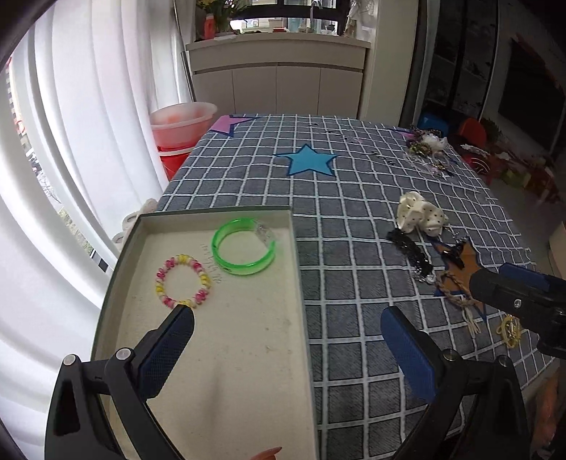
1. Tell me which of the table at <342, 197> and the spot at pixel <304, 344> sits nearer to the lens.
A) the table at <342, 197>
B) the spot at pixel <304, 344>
B) the spot at pixel <304, 344>
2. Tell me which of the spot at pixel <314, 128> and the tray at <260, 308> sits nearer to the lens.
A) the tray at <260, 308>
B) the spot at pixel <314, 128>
A) the tray at <260, 308>
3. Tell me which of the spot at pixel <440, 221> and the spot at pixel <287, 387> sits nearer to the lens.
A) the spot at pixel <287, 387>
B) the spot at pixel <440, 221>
A) the spot at pixel <287, 387>
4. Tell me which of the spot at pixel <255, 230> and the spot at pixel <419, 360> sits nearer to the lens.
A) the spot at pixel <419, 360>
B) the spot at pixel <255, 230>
A) the spot at pixel <419, 360>
